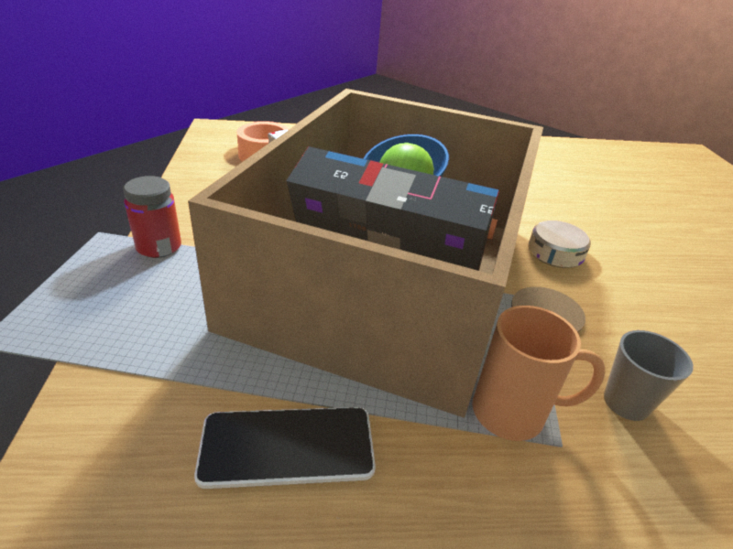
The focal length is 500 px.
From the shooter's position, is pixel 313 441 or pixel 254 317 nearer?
pixel 313 441

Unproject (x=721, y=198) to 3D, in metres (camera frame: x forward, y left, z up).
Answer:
(0.976, -0.686, 0.148)

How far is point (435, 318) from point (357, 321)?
3.11 inches

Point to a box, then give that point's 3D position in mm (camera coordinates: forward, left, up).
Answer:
[393, 206], at (515, -28, 70)

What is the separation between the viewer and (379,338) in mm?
489

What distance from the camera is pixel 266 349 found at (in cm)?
56.0

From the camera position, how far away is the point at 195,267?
0.67 m

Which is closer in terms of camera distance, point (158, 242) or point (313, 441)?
point (313, 441)

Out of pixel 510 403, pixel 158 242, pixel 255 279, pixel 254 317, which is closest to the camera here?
pixel 510 403

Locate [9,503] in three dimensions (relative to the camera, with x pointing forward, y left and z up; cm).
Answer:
(41.0, 29.0, -18.6)

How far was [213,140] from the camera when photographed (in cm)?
100.7

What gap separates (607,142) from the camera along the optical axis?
3.834 feet

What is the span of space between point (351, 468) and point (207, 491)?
12.4cm

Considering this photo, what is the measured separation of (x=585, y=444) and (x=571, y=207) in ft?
1.68

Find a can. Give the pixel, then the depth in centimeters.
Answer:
(559,243), 72.9 centimeters

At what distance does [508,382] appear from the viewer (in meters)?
0.45

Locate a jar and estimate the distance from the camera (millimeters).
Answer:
(152,216), 638 millimeters

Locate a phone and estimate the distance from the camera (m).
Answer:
[285, 447], 0.458 m

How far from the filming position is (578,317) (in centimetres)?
64.3

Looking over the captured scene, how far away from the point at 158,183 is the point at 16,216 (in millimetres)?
1985

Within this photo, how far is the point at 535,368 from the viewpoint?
17.01 inches
